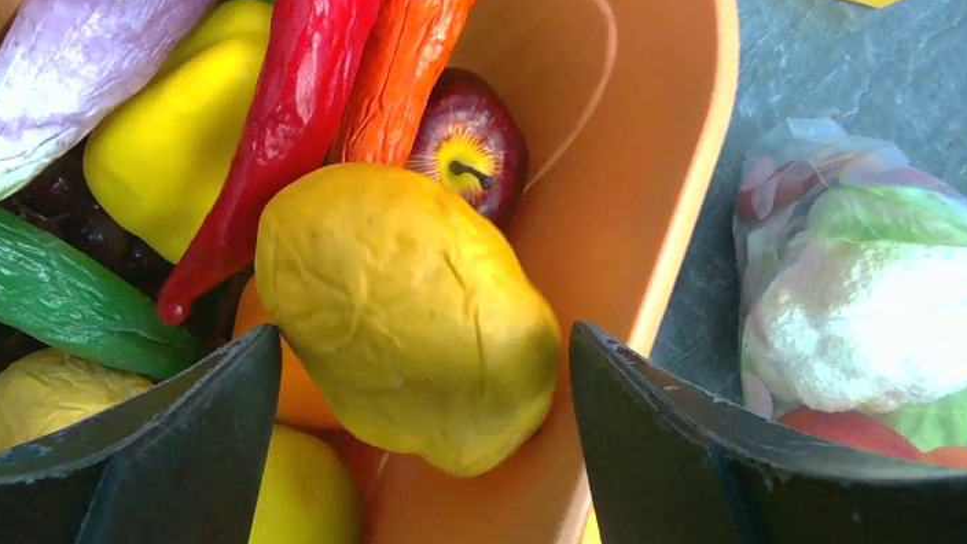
**Horizontally in the image, is the yellow fruit located at 411,313 on the left or the right of the bag located at 868,249?
[a] right
[b] left**
[b]

**does moving the yellow fruit located at 411,313 to the bag located at 868,249 mean bringing it closer to the camera or farther from the camera?
[a] farther
[b] closer**
[a]

